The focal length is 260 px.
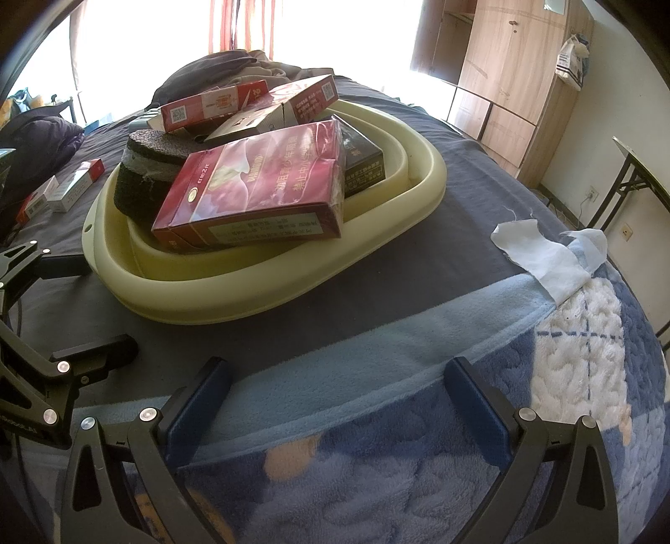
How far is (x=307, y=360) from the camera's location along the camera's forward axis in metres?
0.13

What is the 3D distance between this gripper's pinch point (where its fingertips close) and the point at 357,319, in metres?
0.03

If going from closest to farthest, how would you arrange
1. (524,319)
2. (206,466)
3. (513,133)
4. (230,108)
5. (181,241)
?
(206,466), (181,241), (524,319), (230,108), (513,133)

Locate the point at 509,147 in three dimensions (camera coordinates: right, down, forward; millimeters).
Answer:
(1107, -923, 1230)

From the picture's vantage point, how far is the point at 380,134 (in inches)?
7.59

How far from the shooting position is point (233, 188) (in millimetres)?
104

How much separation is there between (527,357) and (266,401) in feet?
0.49

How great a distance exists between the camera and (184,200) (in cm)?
10.9

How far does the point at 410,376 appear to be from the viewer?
0.395 feet

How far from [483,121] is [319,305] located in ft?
6.37

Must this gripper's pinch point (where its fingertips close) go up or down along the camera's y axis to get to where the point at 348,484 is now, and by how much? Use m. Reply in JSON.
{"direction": "down", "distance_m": 0.047}

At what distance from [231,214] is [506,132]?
73.21 inches

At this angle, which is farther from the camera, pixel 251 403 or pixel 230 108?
pixel 230 108

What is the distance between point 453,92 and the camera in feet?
4.61

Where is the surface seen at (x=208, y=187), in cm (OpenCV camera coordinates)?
(-6.2, -5.0, 10.9)

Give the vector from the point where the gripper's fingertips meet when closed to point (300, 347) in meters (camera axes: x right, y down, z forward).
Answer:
(-0.020, -0.008, 0.003)

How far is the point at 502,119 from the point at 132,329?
1950mm

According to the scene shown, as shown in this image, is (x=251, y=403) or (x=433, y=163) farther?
(x=433, y=163)

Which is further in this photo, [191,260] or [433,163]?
[433,163]

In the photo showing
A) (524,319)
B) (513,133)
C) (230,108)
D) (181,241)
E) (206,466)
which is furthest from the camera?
(513,133)

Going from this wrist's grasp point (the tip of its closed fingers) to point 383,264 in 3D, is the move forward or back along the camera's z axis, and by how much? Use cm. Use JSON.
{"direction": "forward", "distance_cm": 3.7}

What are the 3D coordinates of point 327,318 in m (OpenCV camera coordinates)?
(-0.005, 0.015, 0.143)

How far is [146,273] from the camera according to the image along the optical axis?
0.396ft

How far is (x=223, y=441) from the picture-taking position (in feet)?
0.32

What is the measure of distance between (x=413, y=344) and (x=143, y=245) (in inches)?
6.28

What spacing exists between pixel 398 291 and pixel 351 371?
2.28 inches

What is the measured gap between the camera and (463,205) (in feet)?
0.69
